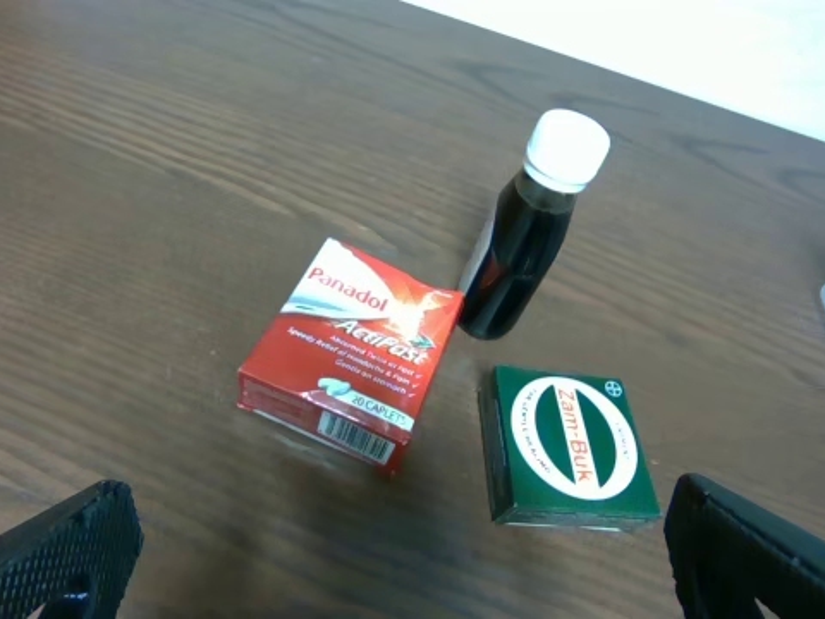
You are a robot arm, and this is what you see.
Q1. The white cap — how much sideways and how much up or down to line up in cm?
A1. right 7.2 centimetres, up 3.6 centimetres

Q2. Am I, at my fingertips, closer than 9.9 centimetres to the red box seen at (337, 370)? Reply YES or NO.
A2. NO

Q3. Is 8 centimetres more than the distance from the fingertips to the dark bottle? Reply YES or NO.
A3. NO

Q4. Euclidean distance, fingertips → the green Zam-Buk box seen at (566, 466) in cm?
A4. 14.9 centimetres

